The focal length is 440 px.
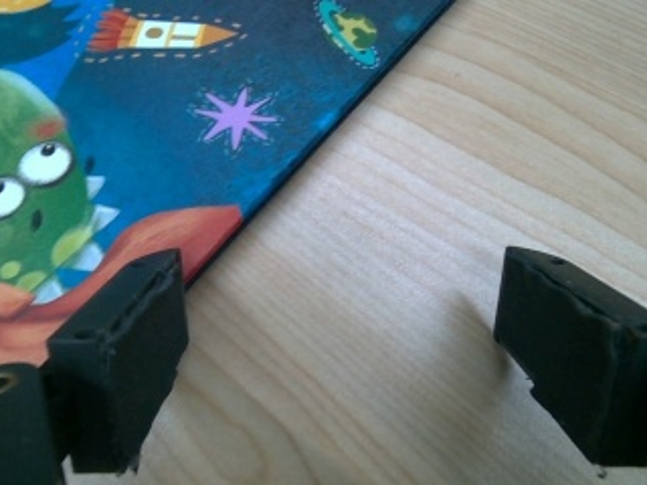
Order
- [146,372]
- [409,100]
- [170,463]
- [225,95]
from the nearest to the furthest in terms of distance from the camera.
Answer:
1. [146,372]
2. [170,463]
3. [225,95]
4. [409,100]

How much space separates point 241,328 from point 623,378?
0.075 meters

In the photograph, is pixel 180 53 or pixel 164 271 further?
pixel 180 53

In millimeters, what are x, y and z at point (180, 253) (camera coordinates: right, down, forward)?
(-31, 2, 93)

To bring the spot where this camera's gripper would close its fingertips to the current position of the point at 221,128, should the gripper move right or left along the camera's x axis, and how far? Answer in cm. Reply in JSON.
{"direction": "left", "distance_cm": 2.9}

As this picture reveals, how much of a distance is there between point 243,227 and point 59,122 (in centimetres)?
5.3

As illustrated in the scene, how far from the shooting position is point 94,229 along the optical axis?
93 mm

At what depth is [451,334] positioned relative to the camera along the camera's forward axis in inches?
4.24

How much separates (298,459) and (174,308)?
0.144ft

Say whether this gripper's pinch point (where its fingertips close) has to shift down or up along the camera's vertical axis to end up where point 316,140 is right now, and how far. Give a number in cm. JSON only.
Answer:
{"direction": "up", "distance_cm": 3.3}

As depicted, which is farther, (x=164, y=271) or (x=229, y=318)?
(x=229, y=318)

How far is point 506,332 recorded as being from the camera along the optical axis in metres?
0.100

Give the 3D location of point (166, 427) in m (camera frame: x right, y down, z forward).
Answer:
(-0.034, 0.041, 0.095)

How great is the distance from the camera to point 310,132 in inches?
4.37

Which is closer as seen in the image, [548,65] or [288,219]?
[288,219]

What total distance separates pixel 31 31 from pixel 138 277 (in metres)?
0.100

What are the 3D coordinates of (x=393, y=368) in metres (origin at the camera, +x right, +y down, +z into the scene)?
(0.016, 0.030, 0.104)

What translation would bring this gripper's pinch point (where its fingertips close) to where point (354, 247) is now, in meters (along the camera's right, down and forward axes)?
(0.004, -0.005, 0.003)

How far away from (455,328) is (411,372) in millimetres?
16

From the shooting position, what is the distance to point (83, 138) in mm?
103

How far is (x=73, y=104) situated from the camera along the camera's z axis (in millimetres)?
109

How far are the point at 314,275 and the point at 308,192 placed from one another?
24 mm

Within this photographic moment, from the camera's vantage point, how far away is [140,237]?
0.093 m

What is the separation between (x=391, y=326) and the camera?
4.24 inches

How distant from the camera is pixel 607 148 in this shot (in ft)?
0.439

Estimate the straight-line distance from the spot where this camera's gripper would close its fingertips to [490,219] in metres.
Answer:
0.044

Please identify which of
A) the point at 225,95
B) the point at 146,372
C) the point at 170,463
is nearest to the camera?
the point at 146,372
